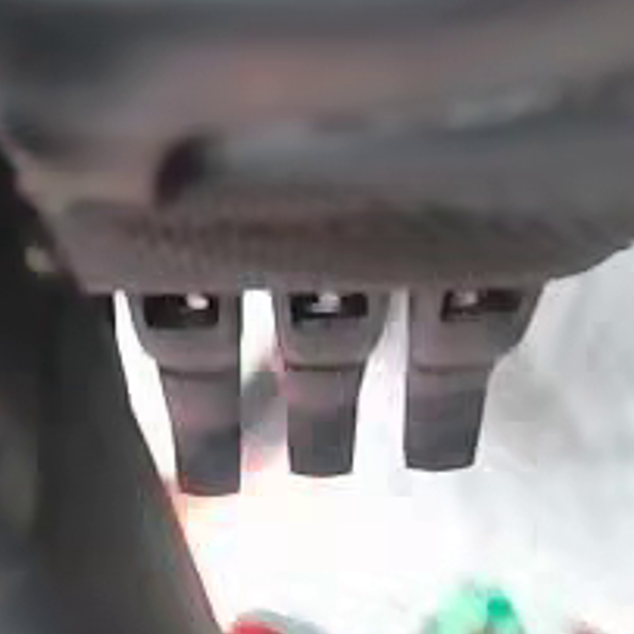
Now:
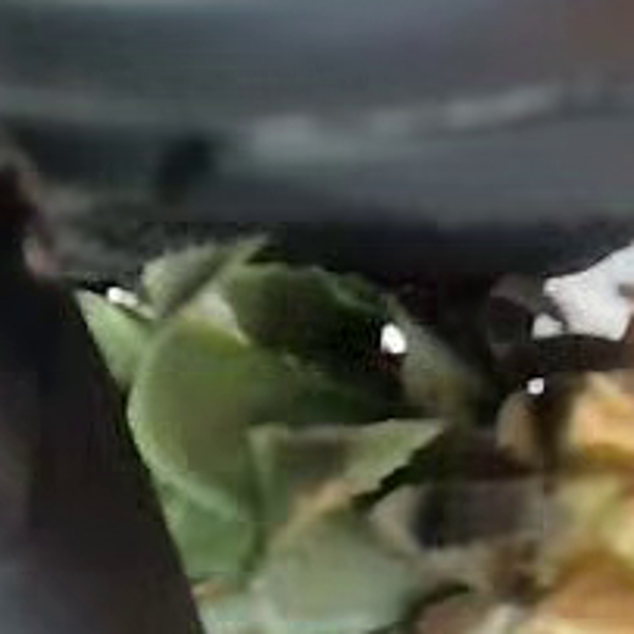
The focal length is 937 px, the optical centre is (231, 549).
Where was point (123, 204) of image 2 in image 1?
on the gripper
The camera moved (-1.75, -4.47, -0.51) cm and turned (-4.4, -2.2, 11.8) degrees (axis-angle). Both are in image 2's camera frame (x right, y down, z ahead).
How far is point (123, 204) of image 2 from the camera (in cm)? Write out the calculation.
In image 1: it moves with the camera, so can't triangulate
Depth ≈ 6.0 cm
